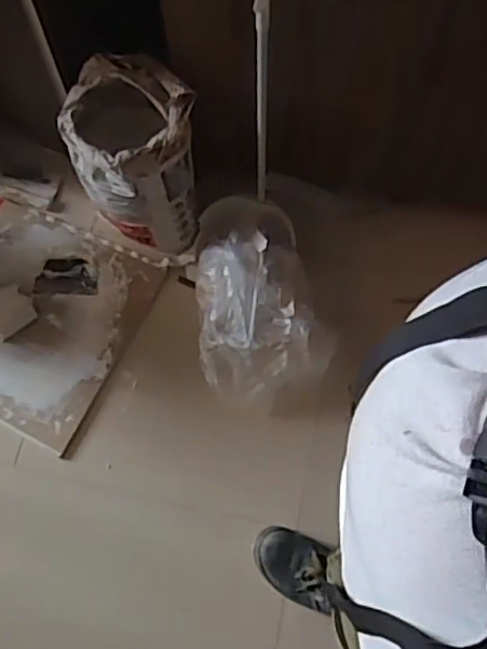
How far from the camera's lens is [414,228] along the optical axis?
1347 mm

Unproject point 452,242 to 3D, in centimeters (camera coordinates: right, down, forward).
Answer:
(42.7, -16.8, 134.1)

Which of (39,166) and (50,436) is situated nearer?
(50,436)

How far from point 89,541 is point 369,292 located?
2.465ft

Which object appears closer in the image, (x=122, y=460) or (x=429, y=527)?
(x=429, y=527)

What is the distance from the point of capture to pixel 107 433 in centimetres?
138.9

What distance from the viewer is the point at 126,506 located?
1341 mm

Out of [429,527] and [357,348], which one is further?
[357,348]

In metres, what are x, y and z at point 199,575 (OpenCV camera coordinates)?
(-0.086, 0.486, 1.313)

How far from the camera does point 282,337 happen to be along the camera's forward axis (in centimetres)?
132.9

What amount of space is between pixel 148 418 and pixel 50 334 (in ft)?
0.960

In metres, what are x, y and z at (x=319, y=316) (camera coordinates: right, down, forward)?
(0.159, -0.017, 1.392)

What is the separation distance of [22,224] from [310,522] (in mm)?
915

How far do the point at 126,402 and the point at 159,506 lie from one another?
0.734 ft

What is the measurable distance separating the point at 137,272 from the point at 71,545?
0.584 meters

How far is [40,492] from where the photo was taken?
1.351 metres

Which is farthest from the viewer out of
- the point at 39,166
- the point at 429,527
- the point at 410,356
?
the point at 39,166

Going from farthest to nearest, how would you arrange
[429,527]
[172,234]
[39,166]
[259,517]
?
[39,166] > [172,234] > [259,517] > [429,527]

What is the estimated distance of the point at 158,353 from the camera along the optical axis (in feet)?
4.720

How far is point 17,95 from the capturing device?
4.902 feet

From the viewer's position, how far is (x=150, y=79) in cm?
118.5

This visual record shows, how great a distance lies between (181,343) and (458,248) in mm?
612

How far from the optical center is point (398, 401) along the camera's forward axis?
0.352 meters
